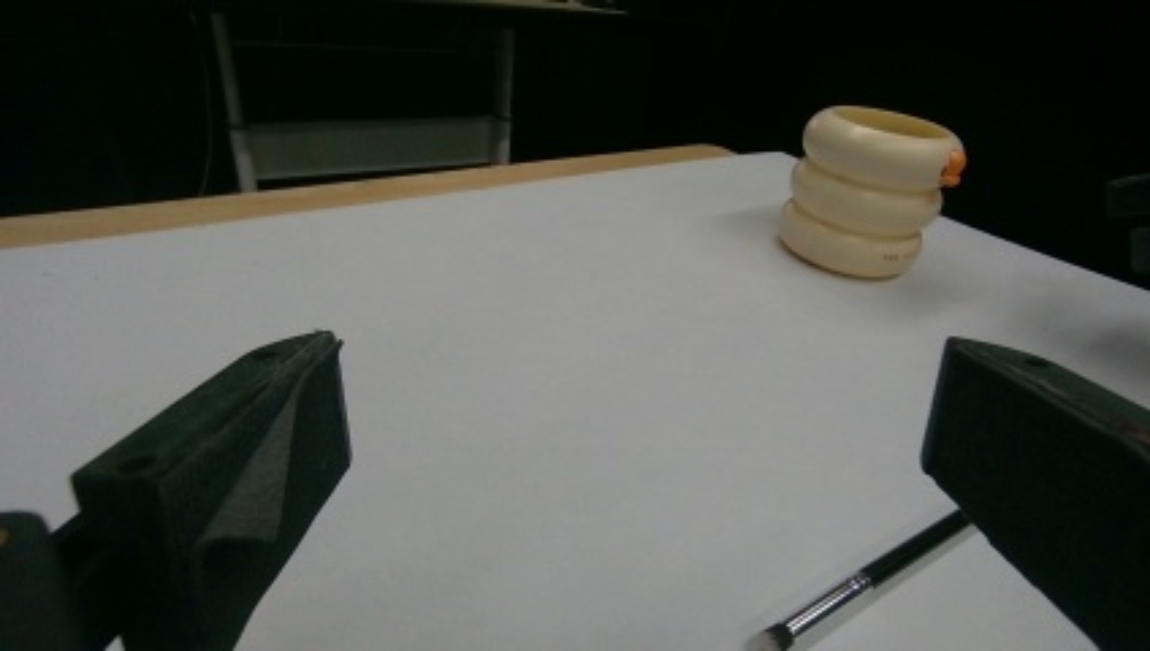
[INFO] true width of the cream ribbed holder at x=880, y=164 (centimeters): 9.6
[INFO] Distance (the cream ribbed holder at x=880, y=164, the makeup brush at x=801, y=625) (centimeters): 29.3
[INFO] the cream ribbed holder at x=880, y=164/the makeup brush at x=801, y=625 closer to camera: makeup brush
